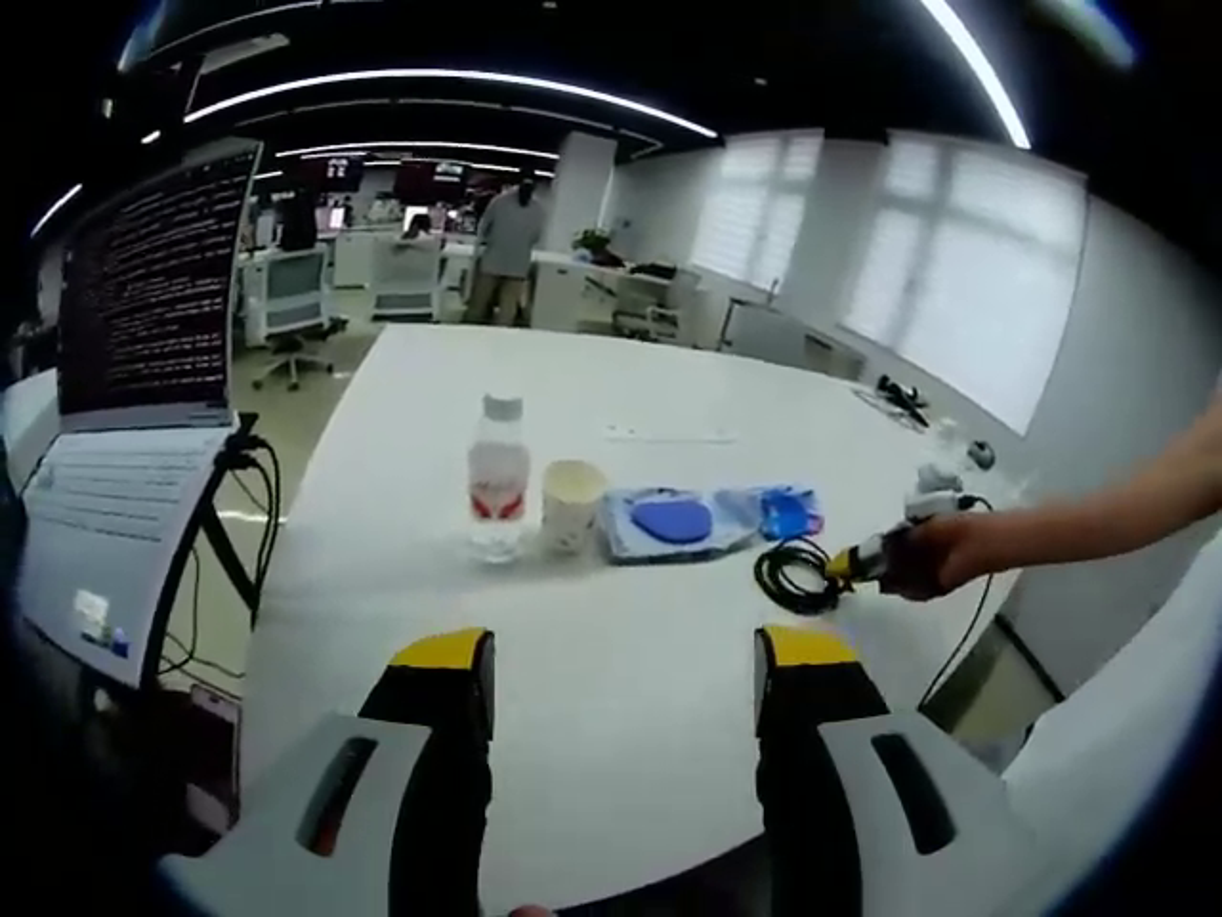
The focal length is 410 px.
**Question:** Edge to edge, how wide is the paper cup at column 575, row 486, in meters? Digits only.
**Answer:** 0.052

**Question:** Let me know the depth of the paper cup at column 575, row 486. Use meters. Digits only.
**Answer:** 0.409

